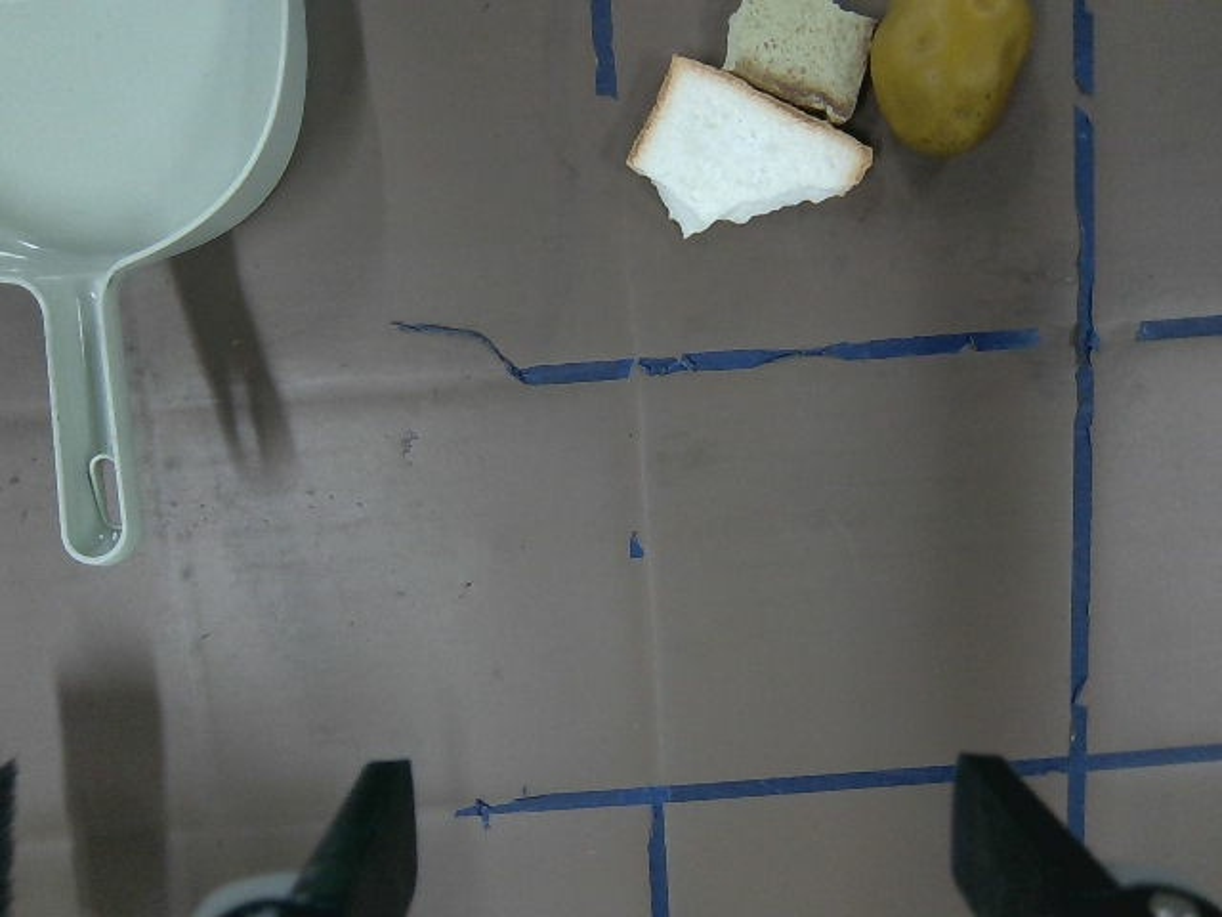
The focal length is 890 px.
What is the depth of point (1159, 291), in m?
0.457
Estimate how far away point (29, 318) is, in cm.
45.7
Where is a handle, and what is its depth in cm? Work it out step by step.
Position in the image: (90, 419)
Opposite edges: (74, 277), (105, 564)
Apparent size = √((105 - 74)² + (564 - 277)²) = 289 px
Physical size ≈ 13.0 cm
Depth = focal length · physical size / apparent size = 890 · 13.0 / 289 = 40.0 cm
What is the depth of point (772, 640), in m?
0.485
